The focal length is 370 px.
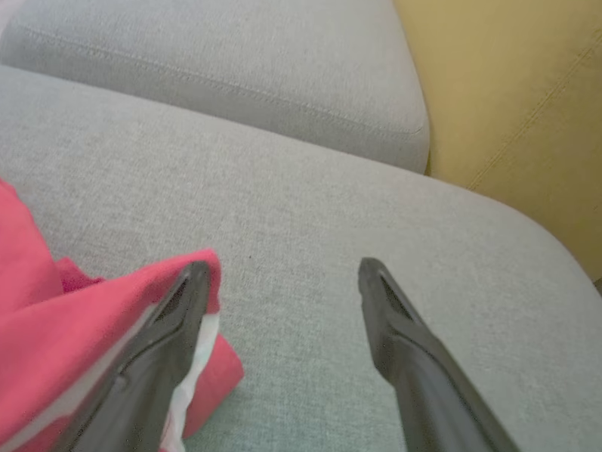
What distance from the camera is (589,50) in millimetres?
355

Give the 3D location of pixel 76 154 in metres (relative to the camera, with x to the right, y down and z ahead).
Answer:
(-0.142, -0.045, 0.228)

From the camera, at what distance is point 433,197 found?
33.6cm

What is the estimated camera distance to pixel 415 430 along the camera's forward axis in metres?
0.07

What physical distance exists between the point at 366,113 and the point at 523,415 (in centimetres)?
36.1

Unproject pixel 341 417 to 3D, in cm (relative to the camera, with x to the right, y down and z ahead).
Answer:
(1.9, 8.9, 17.1)

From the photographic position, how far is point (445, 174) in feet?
1.67

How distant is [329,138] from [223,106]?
132 millimetres

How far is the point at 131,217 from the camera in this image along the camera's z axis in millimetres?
206

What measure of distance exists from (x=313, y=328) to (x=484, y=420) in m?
0.14

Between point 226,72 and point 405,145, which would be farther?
point 405,145

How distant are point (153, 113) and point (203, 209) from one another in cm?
11.0

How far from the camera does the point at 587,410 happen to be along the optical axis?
22.7 cm

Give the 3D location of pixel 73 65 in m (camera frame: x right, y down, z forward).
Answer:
(-0.256, -0.181, 0.407)

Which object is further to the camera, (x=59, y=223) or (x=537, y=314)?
(x=537, y=314)

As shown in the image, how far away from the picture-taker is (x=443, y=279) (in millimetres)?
260

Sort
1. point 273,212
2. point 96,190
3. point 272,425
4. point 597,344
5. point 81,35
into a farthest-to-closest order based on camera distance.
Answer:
point 81,35, point 597,344, point 273,212, point 96,190, point 272,425

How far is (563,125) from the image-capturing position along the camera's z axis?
1.297 feet

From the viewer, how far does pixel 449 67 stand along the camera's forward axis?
552 mm

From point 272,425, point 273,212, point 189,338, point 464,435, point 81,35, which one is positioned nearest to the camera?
point 464,435

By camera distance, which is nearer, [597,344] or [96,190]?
[96,190]

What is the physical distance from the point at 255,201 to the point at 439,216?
0.522 ft

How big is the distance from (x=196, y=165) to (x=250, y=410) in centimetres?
16.5
